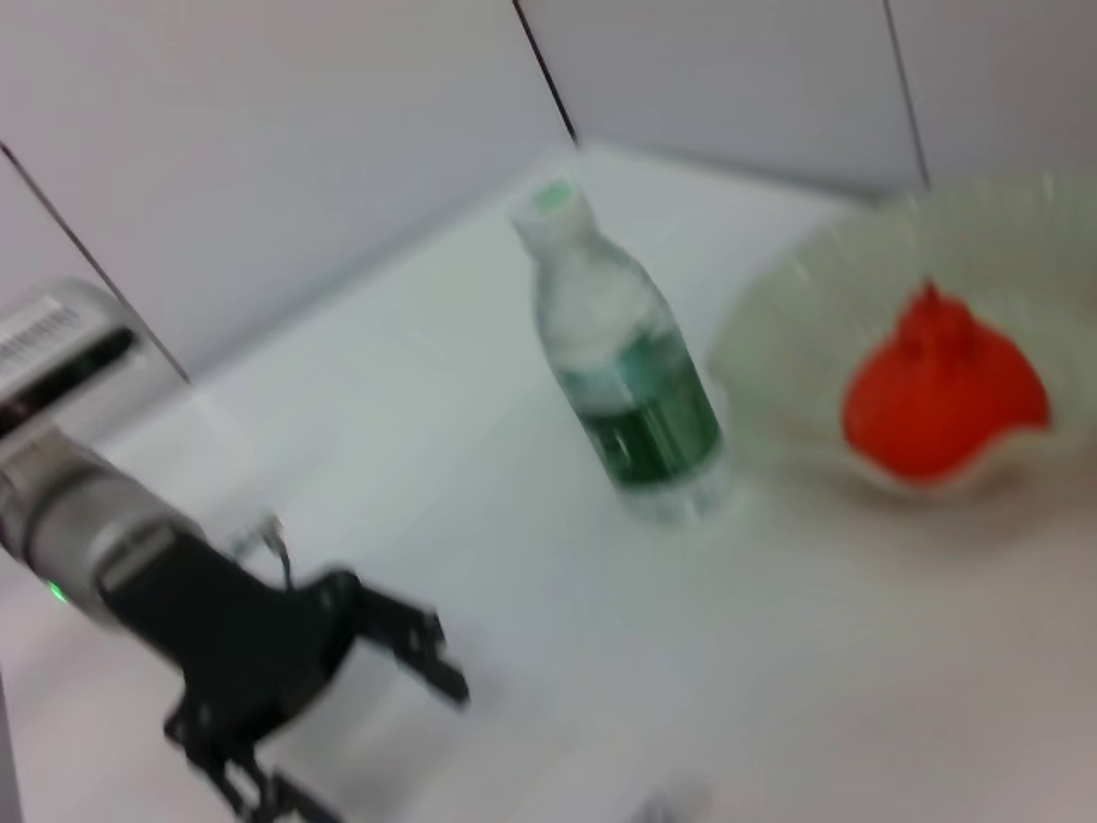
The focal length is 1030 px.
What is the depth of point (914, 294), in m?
0.533
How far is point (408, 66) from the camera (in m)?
0.862
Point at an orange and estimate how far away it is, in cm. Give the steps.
Location: (943, 391)
Opposite edges: (894, 476), (1001, 335)
Span in the image = √((1001 - 894)² + (476 - 335)²) = 177 px
Real span ≈ 7.7 cm
Distance from the camera = focal length · real span / span in the image = 1030 · 7.7 / 177 = 44.8 cm
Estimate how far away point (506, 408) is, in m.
0.644
